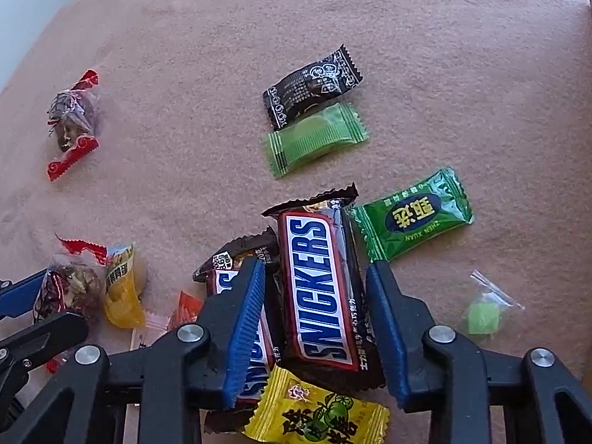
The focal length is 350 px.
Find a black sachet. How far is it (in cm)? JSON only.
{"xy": [312, 90], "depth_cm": 16.6}
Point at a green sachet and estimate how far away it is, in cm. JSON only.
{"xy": [414, 222], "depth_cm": 12.9}
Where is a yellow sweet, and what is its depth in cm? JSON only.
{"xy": [318, 425], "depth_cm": 9.0}
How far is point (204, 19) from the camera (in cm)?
23.3
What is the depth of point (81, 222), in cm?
18.4
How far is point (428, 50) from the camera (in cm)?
16.7
